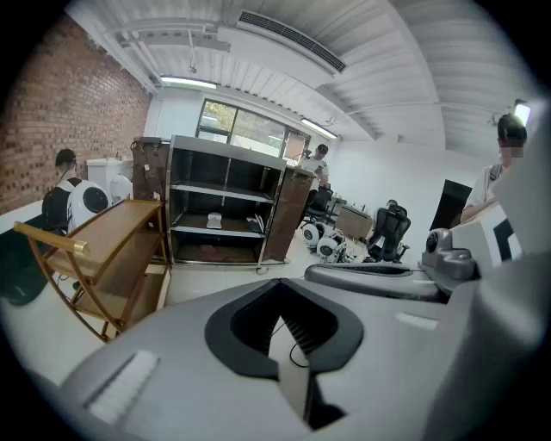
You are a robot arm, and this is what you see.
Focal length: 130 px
**Question:** What is the distance between the camera and pixel 244,272?
(a) 1.2 m
(b) 4.3 m
(c) 2.8 m
(d) 1.8 m
**Answer:** (a) 1.2 m

**Question:** Work out how much farther pixel 262,127 lies from the camera than pixel 352,229 does. A rough figure will do.
**Answer:** 0.6 m

**Question:** Check which of pixel 264,208 and pixel 300,257 is farther from the camera.
(a) pixel 264,208
(b) pixel 300,257
**Answer:** (b) pixel 300,257

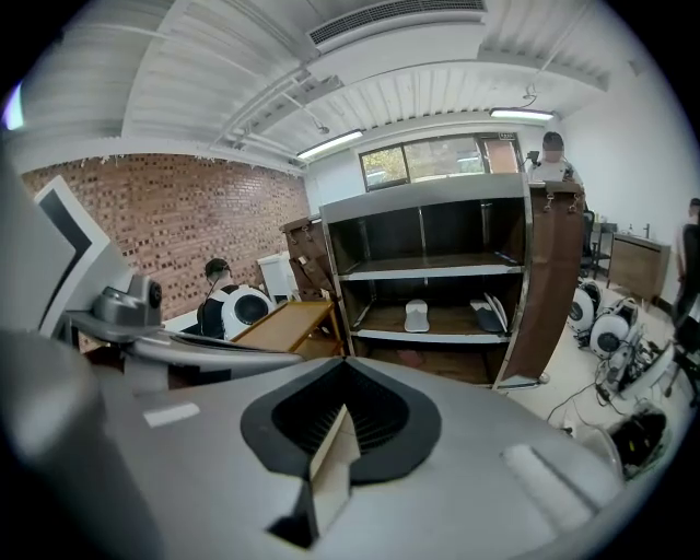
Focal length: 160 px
**Question:** What is the distance between the camera and pixel 404,242?
(a) 1.0 m
(b) 0.4 m
**Answer:** (a) 1.0 m

**Question:** Work out how much farther pixel 469,151 lies from the camera than pixel 224,158 does.
(a) 0.6 m
(b) 0.3 m
**Answer:** (a) 0.6 m

**Question:** Check which of pixel 233,251 and pixel 442,176 is farther from the camera.
(a) pixel 442,176
(b) pixel 233,251
**Answer:** (a) pixel 442,176

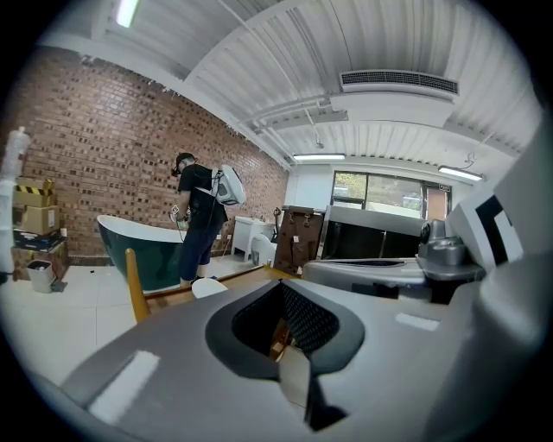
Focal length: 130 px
**Question:** What is the distance between the camera and pixel 233,210?
(a) 2.5 m
(b) 1.3 m
(c) 0.7 m
**Answer:** (a) 2.5 m

**Question:** Work out how much farther pixel 267,129 lies from the camera than pixel 208,161 does.
(a) 0.7 m
(b) 0.4 m
**Answer:** (b) 0.4 m

**Question:** Check which of pixel 212,255 and pixel 295,322 is farther from the camera.
(a) pixel 212,255
(b) pixel 295,322
**Answer:** (a) pixel 212,255

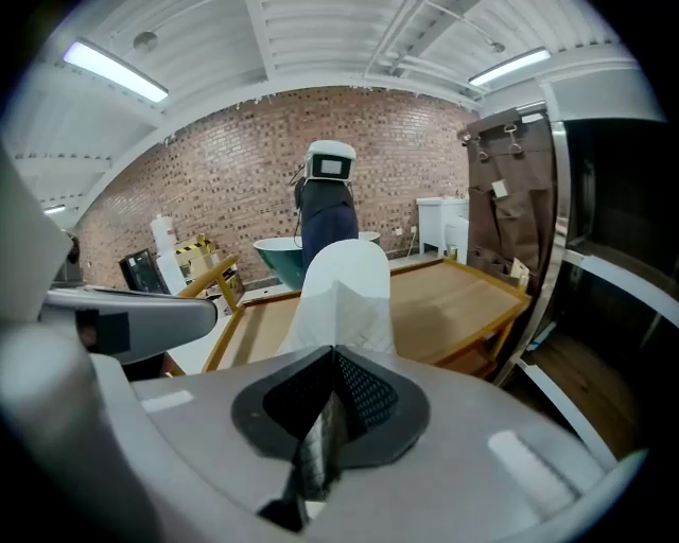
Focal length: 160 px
**Question:** What is the distance between the camera and pixel 215,241?
(a) 1.8 m
(b) 6.2 m
(c) 1.0 m
(d) 3.3 m
**Answer:** (a) 1.8 m

